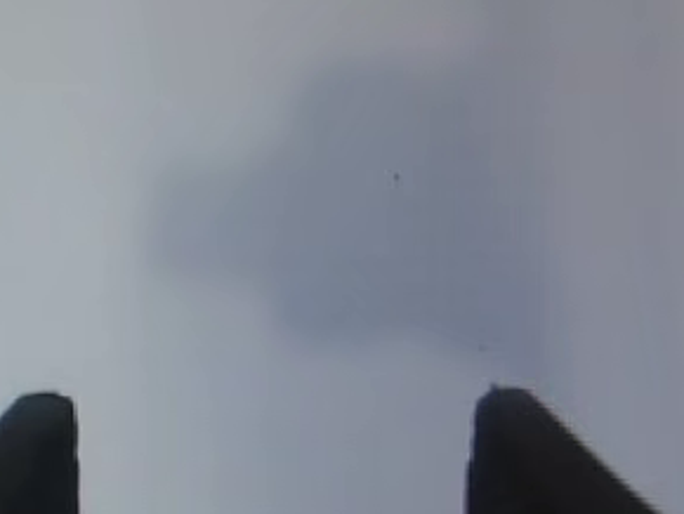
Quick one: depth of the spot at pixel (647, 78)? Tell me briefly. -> Depth: 29.2 cm.
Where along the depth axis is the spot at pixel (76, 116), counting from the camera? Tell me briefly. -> Estimated at 26.1 cm.
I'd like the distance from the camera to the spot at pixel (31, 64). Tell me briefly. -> About 25.9 cm.
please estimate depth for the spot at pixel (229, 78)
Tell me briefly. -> The depth is 26.9 cm.
